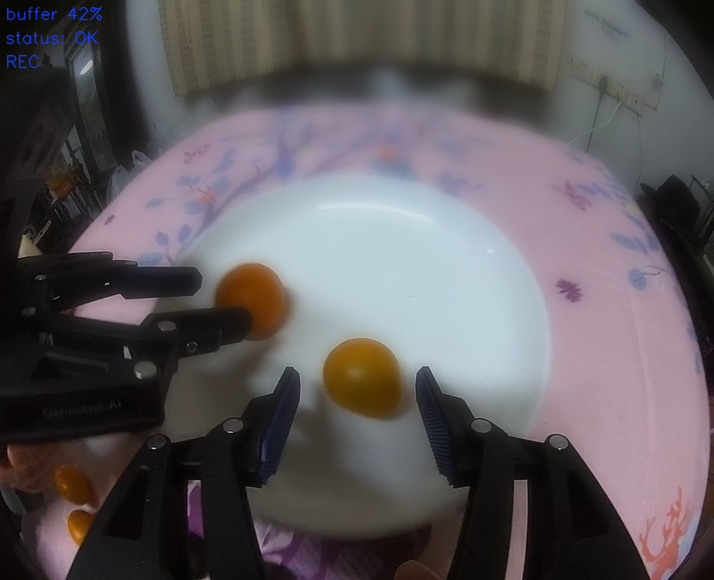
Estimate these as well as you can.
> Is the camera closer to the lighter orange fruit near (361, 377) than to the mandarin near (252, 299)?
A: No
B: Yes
B
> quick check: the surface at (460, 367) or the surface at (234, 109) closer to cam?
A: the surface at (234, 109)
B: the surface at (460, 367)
B
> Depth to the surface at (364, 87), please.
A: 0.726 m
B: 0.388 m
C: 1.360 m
A
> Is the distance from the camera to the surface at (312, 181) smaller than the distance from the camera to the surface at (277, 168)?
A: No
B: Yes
B
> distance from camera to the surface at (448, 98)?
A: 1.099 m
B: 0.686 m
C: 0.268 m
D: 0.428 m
B
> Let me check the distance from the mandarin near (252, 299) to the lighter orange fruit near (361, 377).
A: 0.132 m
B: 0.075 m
B
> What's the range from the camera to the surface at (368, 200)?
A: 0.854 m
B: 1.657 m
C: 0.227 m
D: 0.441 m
C
